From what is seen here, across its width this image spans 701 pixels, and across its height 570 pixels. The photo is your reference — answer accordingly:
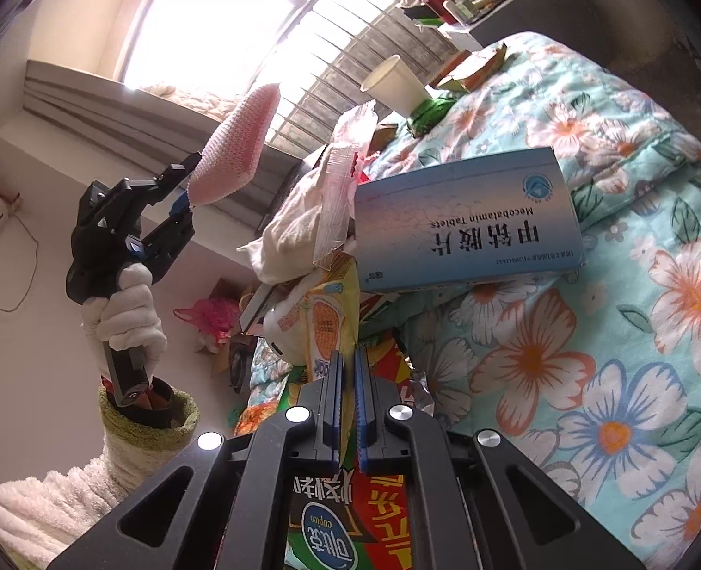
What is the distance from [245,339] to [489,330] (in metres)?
1.440

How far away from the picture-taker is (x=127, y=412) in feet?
0.669

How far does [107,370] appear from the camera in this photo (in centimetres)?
16.3

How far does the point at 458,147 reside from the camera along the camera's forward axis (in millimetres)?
237

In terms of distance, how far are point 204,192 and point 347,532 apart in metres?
0.250

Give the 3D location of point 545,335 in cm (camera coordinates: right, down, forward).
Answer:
(10.8, 2.8, 12.9)

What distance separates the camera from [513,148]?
0.578 ft

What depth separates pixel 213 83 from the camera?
5.356 feet

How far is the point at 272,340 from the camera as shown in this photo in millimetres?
245

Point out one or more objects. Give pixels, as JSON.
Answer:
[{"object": "yellow snack packet", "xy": [332, 326]}, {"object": "barred window", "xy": [255, 34]}]

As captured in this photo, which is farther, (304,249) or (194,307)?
(194,307)

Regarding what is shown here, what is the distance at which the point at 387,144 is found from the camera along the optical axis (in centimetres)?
38.2

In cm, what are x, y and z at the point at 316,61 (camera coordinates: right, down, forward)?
(-25.8, -174.2, 170.9)

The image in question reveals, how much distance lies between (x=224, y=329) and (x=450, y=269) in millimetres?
1551

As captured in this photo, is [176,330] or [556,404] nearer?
[556,404]

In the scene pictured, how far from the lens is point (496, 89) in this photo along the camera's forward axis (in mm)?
211

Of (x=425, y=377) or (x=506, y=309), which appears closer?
(x=506, y=309)

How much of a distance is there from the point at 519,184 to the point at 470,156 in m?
0.113
